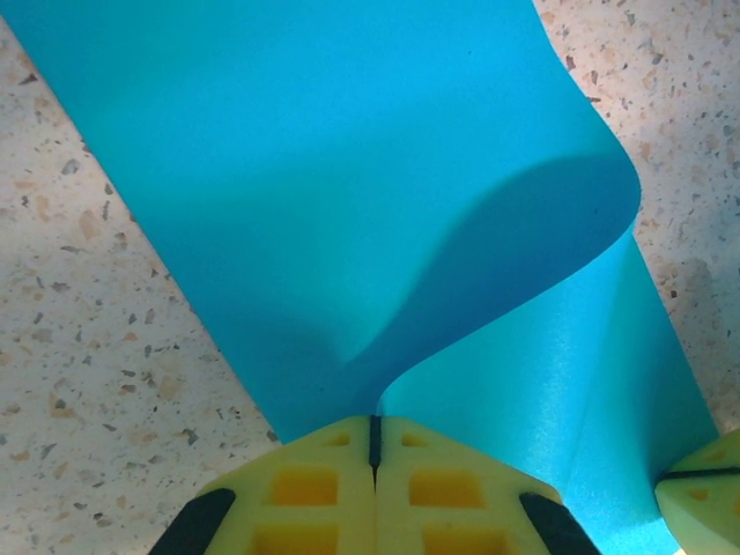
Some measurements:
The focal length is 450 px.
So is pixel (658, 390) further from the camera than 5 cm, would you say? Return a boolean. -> true
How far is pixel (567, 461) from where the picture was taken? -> 11.1 cm
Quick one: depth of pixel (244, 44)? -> 8.9 cm
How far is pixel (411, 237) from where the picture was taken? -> 10.0 cm
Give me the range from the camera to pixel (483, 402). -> 10.5 cm
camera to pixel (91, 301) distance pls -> 8.8 cm
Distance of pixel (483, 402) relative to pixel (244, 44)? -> 9.3 cm
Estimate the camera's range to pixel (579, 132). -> 10.6 cm
